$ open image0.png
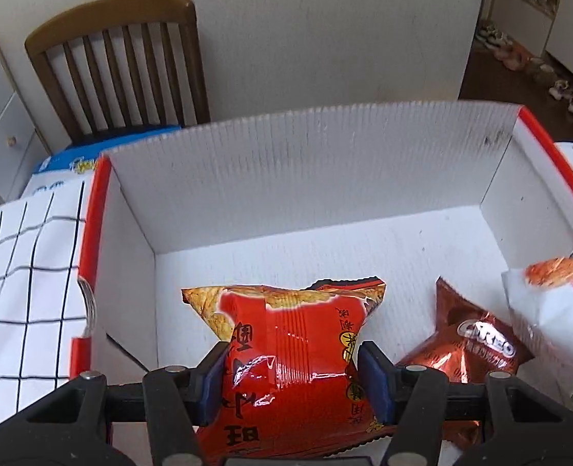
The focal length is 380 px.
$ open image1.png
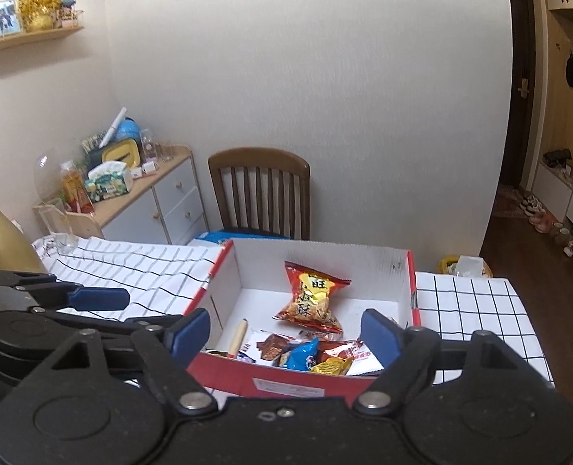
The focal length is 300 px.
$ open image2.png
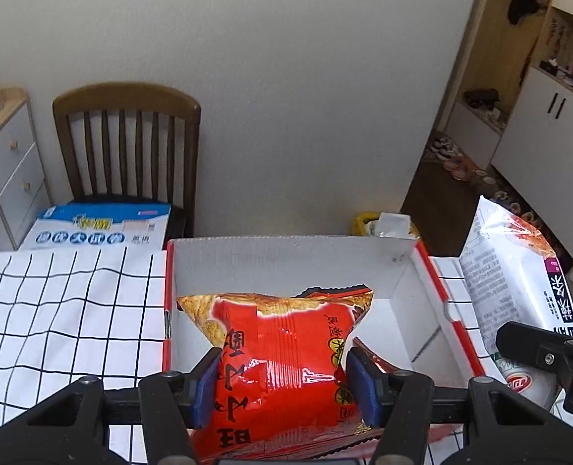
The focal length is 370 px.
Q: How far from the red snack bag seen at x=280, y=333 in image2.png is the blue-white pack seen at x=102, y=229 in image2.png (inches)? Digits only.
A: 36.0
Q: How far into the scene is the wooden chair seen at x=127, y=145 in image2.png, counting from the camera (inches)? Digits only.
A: 39.3
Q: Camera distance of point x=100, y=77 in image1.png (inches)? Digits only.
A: 38.8
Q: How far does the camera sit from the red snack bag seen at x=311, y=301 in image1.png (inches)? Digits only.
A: 16.4
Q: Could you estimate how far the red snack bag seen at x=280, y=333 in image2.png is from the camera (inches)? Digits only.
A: 5.0
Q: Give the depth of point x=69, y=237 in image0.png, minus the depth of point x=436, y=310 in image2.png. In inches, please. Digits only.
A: -2.4
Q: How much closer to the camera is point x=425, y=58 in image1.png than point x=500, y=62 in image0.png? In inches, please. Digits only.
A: 44.6
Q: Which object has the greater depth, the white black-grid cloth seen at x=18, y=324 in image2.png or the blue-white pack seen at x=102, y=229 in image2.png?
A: blue-white pack
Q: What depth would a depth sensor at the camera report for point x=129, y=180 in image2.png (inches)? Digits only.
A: 41.7
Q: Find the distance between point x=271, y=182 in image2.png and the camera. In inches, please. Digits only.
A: 48.0
